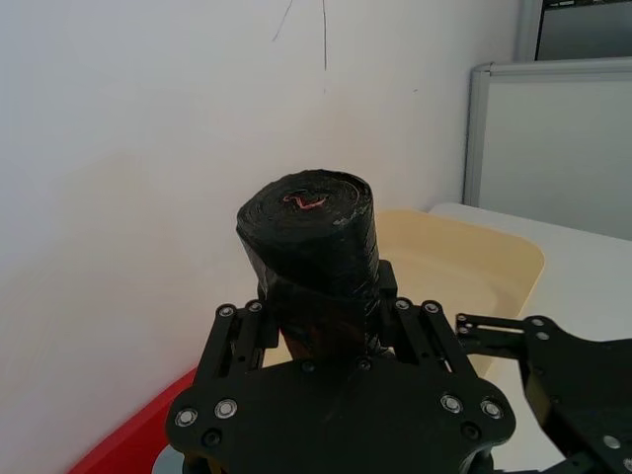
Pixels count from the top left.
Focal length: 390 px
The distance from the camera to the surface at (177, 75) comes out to three hundred twenty millimetres.
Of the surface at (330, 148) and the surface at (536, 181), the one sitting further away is the surface at (536, 181).
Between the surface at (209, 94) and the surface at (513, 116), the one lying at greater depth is the surface at (513, 116).
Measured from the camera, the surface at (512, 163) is seven hundred eighty-nine millimetres away.
